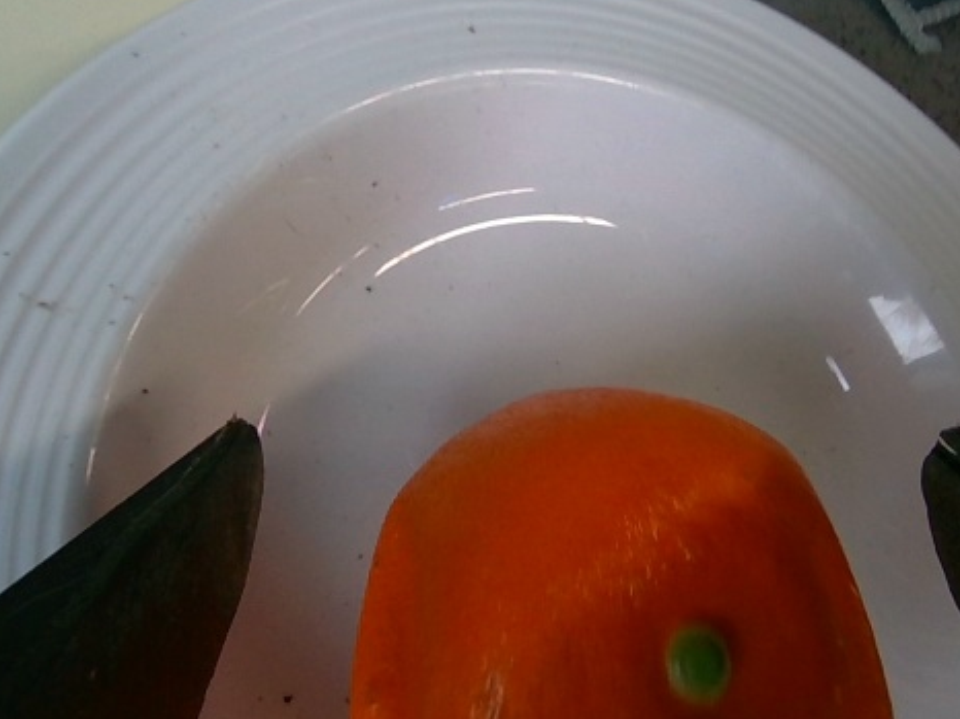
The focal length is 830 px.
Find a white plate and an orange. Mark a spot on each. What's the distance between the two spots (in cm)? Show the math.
White plate: pixel (396, 188), depth: about 15.1 cm
Orange: pixel (610, 575), depth: about 8.3 cm
Gap in the image plane: about 5.6 cm
Depth gap = 15.1 - 8.3 = 6.8 cm
Total distance = sqrt(gap in the image plane^2 + depth gap^2) = sqrt(5.6^2 + 6.8^2) = 8.8 cm
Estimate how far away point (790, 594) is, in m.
0.086
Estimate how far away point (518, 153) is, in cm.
15.9
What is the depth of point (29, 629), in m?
0.066
